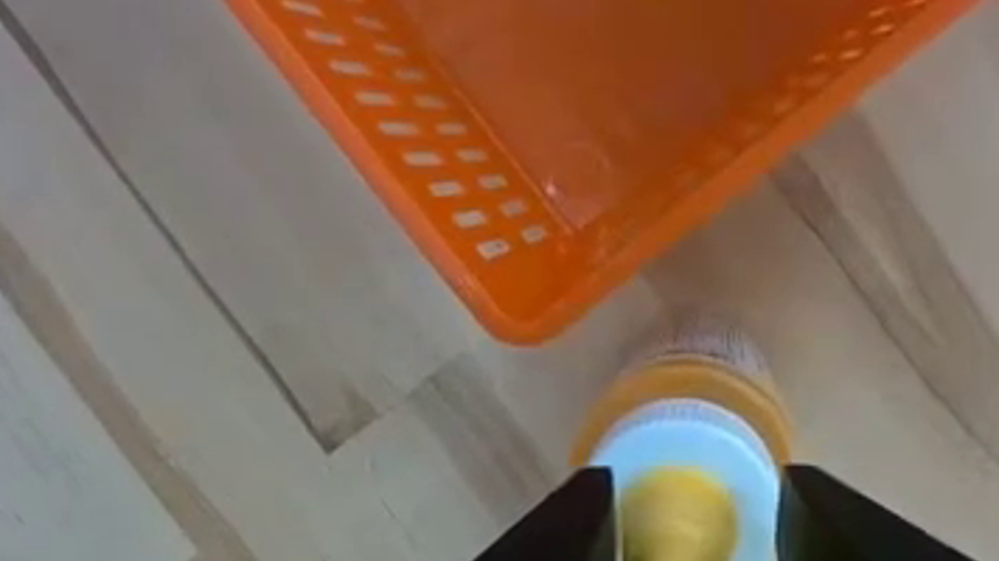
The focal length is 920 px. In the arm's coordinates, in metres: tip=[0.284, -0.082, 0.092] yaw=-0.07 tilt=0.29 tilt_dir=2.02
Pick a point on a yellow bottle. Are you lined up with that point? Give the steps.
Yellow bottle: at (686, 424)
Going straight down, the gripper lands at: (720, 518)
Gap right in the picture ≈ -0.004 m
Gap up in the picture ≈ 0.012 m
Picture right, in the arm's axes = (cos(yaw), sin(yaw)) = (cos(-0.07), sin(-0.07)) = (0.998, -0.070)
Picture up, in the arm's axes = (-sin(yaw), cos(yaw)) = (0.070, 0.998)
Move = gap right * picture right + gap up * picture up = -0.004 * (0.998, -0.070) + 0.012 * (0.070, 0.998) = (-0.003, 0.012) m
Target = tip + move = (0.284, -0.082) + (-0.003, 0.012) = (0.281, -0.070) m
Distance to move = sqrt((-0.003)^2 + 0.012^2) = 0.012 m
Lined up (within 0.02 m)? 0.012 < 0.02, so yes
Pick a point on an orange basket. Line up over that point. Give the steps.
Orange basket: at (568, 32)
Going straight down, the gripper lands at: (720, 518)
Gap right in the picture ≈ -0.040 m
Gap up in the picture ≈ 0.080 m
Picture right, in the arm's axes = (cos(yaw), sin(yaw)) = (cos(-0.07), sin(-0.07)) = (0.998, -0.070)
Picture up, in the arm's axes = (-sin(yaw), cos(yaw)) = (0.070, 0.998)
Move = gap right * picture right + gap up * picture up = -0.040 * (0.998, -0.070) + 0.080 * (0.070, 0.998) = (-0.034, 0.083) m
Target = tip + move = (0.284, -0.082) + (-0.034, 0.083) = (0.250, 0.001) m
Distance to move = sqrt((-0.034)^2 + 0.083^2) = 0.090 m
Lined up already (within 0.02 m)? 0.090 >= 0.02, so no
